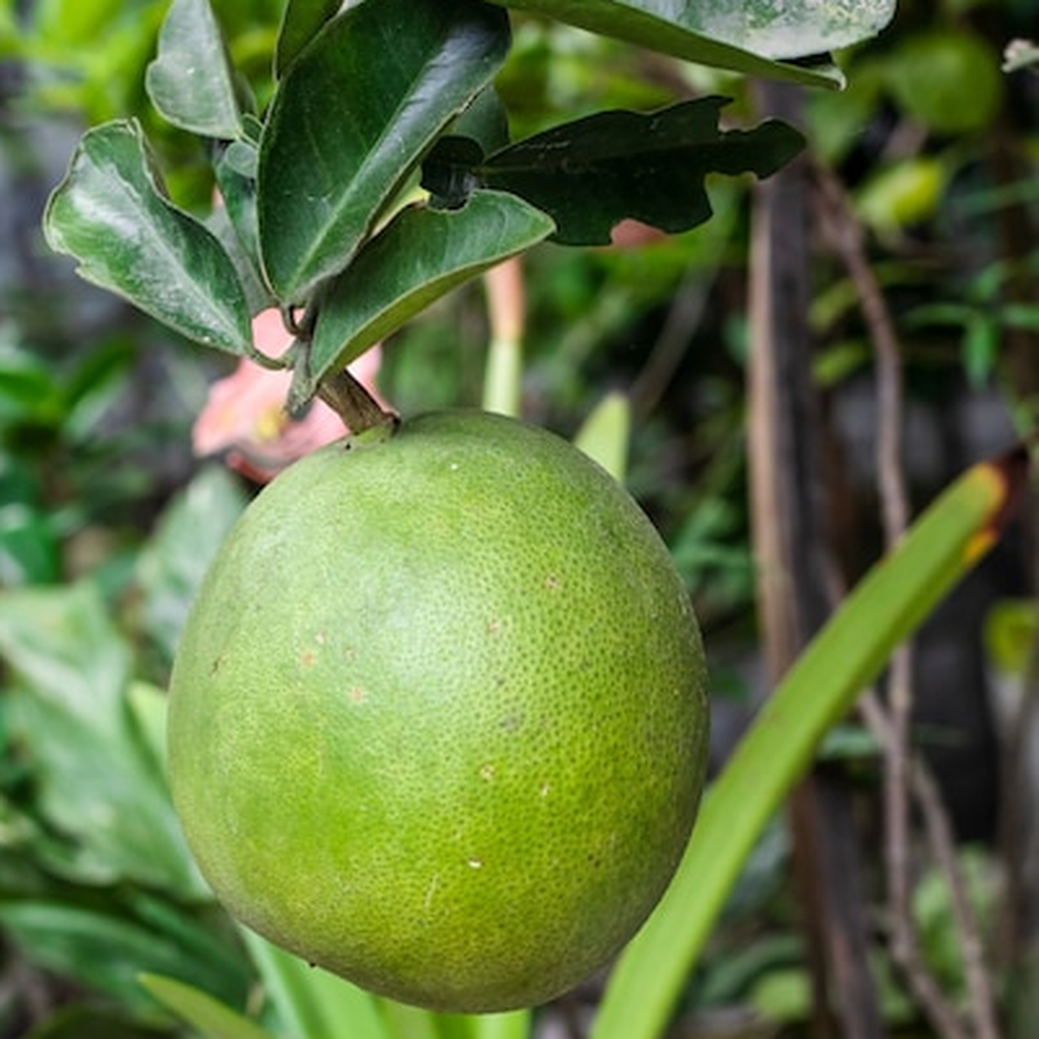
Question: With the surface at <529, 794> as zero, what's the depth of the long strap-shaped green leaf at <721, 871>?
(a) 21.0 cm
(b) 89.6 cm
(c) 55.3 cm
(d) 34.1 cm
Answer: (d) 34.1 cm

Question: With the surface at <198, 34> as zero, what's the depth of the surface at <68, 944>?
(a) 105.0 cm
(b) 49.2 cm
Answer: (b) 49.2 cm

Question: How distant is the long strap-shaped green leaf at <721, 871> from the dark green glossy leaf at <625, 167>?
(a) 153.7 cm
(b) 36.3 cm
(c) 74.7 cm
Answer: (b) 36.3 cm

Question: Work out how far the green pomelo fruit at <444, 713> is from the camera's viewpoint.
(a) 118.9 cm
(b) 63.3 cm
Answer: (b) 63.3 cm

Question: How far is the dark green glossy leaf at <625, 167> from where the picture was taken?
(a) 137.8 cm
(b) 68.3 cm
Answer: (b) 68.3 cm

Question: Find the distance between the surface at <364, 830> and the camera.
(a) 63.7 cm
(b) 122.2 cm
Answer: (a) 63.7 cm

